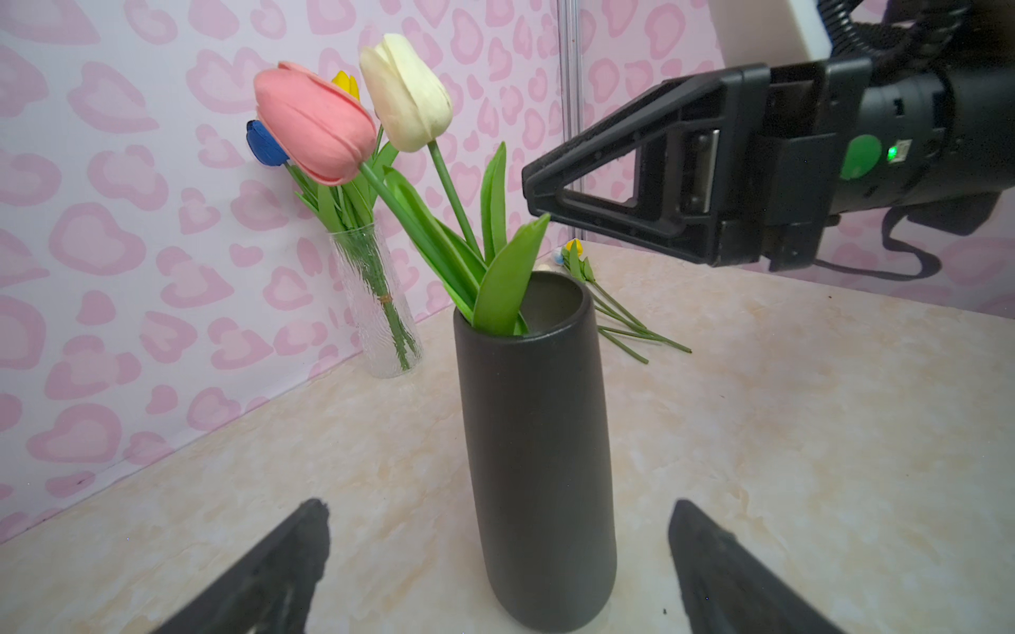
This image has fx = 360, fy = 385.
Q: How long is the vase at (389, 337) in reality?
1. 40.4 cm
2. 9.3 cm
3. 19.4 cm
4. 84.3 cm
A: 3.
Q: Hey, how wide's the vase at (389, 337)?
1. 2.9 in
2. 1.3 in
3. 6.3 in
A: 1.
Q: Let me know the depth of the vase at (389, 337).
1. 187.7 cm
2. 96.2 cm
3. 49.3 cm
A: 3.
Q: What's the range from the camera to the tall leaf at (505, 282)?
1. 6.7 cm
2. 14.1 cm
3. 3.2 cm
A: 2.
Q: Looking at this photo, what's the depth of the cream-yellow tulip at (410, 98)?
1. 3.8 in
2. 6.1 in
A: 2.
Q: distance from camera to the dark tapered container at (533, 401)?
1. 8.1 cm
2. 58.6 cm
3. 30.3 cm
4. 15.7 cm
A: 4.
